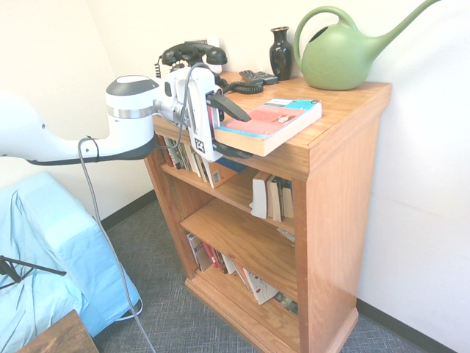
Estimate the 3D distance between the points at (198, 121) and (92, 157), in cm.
23.0
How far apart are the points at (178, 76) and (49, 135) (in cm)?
25.5
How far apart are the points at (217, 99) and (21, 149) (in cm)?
34.4
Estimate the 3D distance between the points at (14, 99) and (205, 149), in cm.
34.3
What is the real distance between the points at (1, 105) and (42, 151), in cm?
9.6
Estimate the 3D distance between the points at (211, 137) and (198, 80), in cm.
13.0
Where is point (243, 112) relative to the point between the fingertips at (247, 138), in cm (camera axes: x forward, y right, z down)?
-2.5, -0.9, -4.3
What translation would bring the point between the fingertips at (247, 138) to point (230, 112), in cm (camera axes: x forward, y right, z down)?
-2.2, -3.1, -4.3
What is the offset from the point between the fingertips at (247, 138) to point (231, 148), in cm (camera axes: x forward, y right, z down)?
5.0, -3.0, 1.3
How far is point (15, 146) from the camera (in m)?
0.477
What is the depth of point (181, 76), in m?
0.540
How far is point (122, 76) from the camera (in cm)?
61.3
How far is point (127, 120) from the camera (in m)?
0.597
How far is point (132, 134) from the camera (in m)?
0.616
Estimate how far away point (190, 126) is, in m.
0.625
